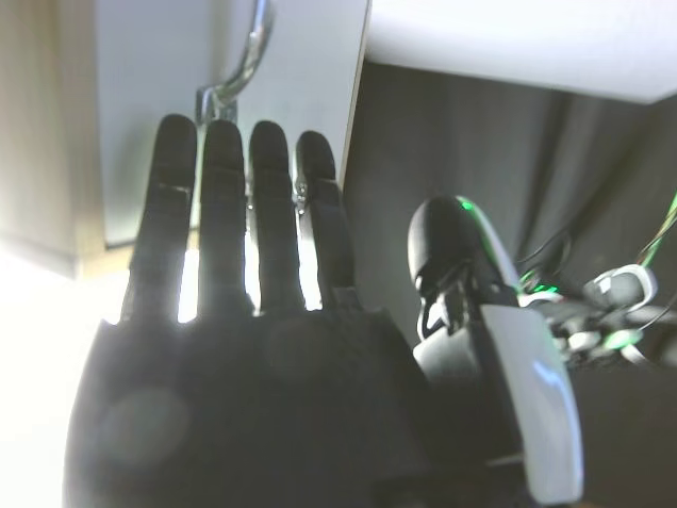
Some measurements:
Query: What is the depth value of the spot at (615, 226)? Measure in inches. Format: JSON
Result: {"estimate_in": 28.1}
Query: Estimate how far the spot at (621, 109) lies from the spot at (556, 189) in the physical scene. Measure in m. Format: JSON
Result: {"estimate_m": 0.201}
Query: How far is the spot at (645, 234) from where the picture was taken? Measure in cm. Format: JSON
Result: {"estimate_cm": 70.2}
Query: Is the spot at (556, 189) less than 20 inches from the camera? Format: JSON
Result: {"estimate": false}
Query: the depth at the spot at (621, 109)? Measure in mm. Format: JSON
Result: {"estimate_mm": 682}
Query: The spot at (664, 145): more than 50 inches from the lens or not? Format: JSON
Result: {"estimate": false}
